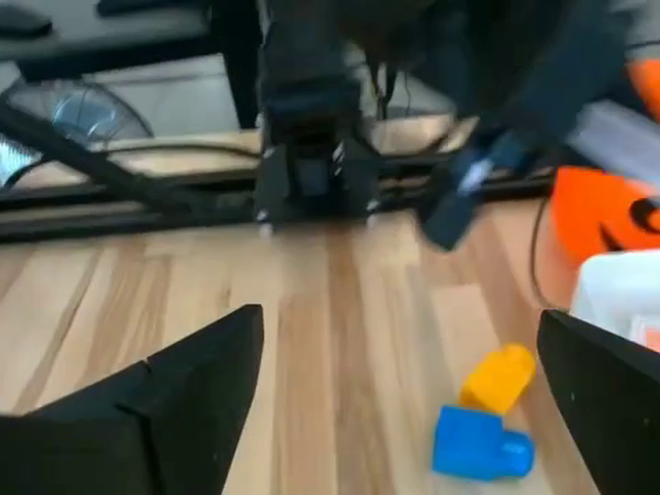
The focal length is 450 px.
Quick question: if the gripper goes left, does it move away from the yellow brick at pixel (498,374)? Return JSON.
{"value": true}
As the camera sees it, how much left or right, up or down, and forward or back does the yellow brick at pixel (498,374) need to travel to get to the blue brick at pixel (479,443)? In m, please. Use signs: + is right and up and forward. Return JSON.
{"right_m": -0.021, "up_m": -0.033, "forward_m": -0.031}
